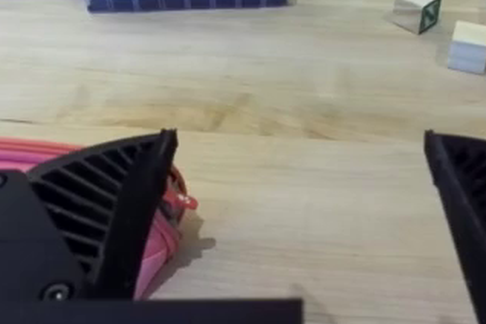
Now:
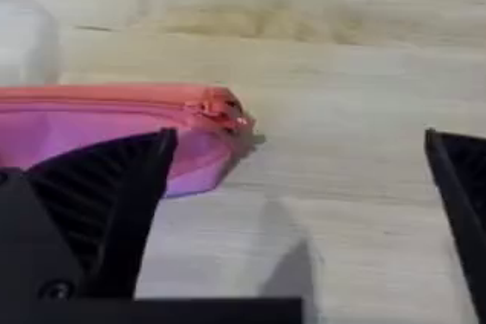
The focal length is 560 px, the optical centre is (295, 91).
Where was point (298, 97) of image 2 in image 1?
[261, 194]
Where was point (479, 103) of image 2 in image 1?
out of view
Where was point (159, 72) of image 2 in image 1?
hidden
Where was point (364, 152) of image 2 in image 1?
[347, 258]
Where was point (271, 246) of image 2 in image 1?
out of view
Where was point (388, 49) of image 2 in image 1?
[371, 144]
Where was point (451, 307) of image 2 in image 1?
out of view
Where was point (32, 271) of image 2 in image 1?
on the gripper
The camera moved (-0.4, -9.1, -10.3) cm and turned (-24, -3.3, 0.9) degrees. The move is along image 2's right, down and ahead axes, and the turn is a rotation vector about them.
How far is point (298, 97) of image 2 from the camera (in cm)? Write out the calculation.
In image 1: (261, 194)
Lens distortion: small
Without the rotation = (261, 194) rotated by (24, 3.3, -0.9) degrees = (293, -44)
Disparity in y = -44 - 97 = -141 px
Pixels from centre = -44 - 91 = -135 px
Depth = (focal length * move down - pixels from centre * move ahead) / disparity = (560 * (-9.1) - (-135) * (-10.3)) / (-141) = (-5096 - 1390.5) / (-141) = -6486.5 / (-141) = 46.0 cm
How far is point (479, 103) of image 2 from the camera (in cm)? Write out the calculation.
In image 1: out of view, so can't triangulate
Depth ≈ 45.1 cm
